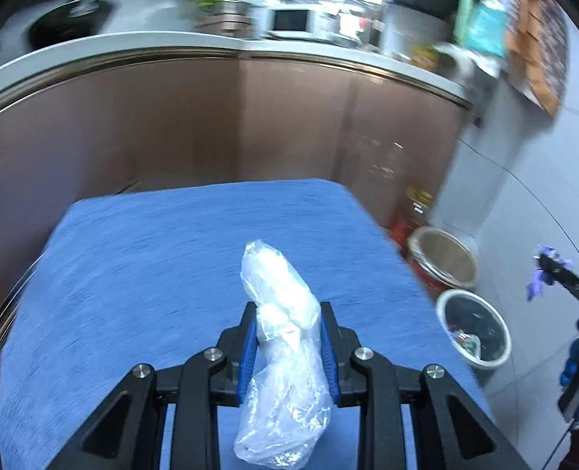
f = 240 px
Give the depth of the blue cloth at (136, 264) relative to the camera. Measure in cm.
The camera is 27.2 centimeters from the blue cloth at (136, 264).
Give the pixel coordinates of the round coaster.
I'd need a view that shows the round coaster, and this one doesn't.
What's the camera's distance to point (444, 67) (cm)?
The depth is 83.9 centimeters.
